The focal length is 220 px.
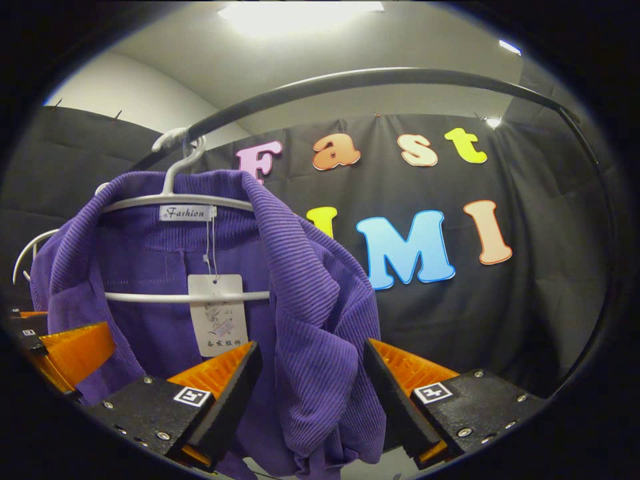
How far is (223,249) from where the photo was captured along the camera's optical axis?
0.184 metres

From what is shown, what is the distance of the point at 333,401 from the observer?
120 millimetres

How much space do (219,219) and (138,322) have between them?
0.143m

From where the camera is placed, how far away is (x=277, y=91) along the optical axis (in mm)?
130

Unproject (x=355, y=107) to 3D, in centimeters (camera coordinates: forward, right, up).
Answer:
(212.1, 44.6, 182.5)

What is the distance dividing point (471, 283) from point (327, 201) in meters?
0.731

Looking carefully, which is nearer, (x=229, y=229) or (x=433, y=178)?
(x=229, y=229)

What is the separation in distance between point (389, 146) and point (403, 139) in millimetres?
96

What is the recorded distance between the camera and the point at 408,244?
2.564 ft

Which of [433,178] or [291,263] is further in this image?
[433,178]

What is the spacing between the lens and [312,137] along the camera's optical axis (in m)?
1.030

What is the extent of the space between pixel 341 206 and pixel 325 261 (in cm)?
74.2

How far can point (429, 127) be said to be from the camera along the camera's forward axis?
89.9 centimetres

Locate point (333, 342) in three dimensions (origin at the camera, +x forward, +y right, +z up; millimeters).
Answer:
(146, 11, -88)

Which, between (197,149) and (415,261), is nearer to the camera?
(197,149)

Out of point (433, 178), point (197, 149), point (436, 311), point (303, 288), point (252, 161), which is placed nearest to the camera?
point (303, 288)

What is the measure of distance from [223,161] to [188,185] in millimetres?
1119

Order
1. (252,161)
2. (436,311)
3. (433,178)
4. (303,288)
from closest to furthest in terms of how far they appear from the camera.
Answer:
(303,288), (436,311), (433,178), (252,161)

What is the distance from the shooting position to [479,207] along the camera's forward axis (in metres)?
0.734

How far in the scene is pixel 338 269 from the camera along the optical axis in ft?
0.668

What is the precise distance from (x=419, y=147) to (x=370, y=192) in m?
0.388

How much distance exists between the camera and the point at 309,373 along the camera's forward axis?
131 mm

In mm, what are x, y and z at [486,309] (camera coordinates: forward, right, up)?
(623, 671, -308)
